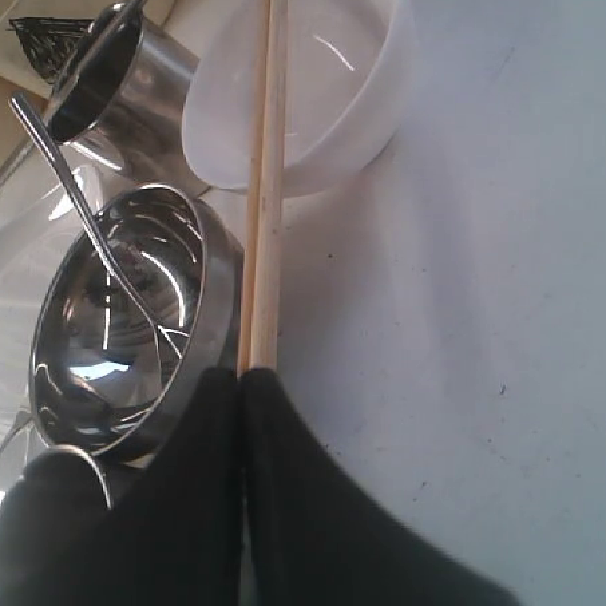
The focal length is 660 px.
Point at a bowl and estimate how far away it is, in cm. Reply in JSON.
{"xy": [110, 391], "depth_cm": 35.6}
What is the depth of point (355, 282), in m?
0.303
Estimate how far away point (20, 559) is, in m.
0.286
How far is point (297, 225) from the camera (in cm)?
34.9
